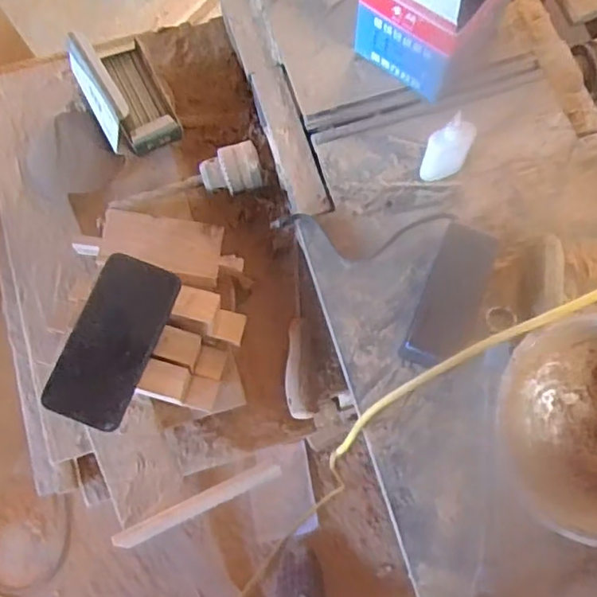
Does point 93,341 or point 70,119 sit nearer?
point 93,341

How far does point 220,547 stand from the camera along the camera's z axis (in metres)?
1.145

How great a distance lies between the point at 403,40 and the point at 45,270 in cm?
43.4

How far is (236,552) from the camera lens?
114.2 centimetres

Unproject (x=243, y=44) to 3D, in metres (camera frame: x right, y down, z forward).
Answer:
(-0.061, -0.283, 0.652)

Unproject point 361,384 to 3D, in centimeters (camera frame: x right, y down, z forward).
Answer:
(5.8, 7.9, 53.8)

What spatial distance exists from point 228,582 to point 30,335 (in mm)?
737

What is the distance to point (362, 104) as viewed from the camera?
24.57 inches

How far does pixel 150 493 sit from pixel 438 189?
1.352ft

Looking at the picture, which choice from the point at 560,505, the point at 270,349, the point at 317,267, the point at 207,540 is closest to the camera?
the point at 560,505

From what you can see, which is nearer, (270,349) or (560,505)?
(560,505)

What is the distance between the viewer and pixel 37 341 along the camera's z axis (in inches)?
23.60

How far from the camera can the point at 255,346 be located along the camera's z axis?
25.58 inches

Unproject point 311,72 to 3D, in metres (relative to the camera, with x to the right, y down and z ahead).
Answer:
(0.014, -0.245, 0.631)

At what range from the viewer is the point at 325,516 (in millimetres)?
1138

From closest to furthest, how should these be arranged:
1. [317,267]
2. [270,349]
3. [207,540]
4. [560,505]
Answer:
1. [560,505]
2. [317,267]
3. [270,349]
4. [207,540]

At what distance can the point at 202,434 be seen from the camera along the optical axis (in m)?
0.612

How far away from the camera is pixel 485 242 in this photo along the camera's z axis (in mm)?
519

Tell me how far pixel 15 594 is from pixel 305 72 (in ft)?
3.645

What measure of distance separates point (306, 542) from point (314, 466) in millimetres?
143

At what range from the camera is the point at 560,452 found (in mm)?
499

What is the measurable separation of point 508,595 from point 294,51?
22.50 inches

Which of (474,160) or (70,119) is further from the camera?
(70,119)
